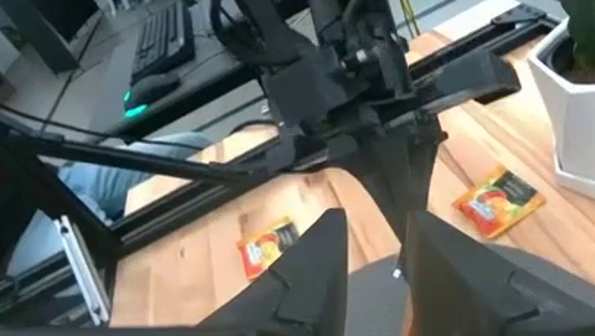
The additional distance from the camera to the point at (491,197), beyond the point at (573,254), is 8 cm.
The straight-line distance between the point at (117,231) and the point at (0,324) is 22 cm.
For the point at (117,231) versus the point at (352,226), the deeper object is the point at (117,231).
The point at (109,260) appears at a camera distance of 72 cm.
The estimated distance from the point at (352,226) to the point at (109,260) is 38 cm.
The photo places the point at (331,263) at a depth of 8 cm.
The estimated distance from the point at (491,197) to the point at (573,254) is 10 cm.
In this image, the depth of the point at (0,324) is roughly 75 cm.
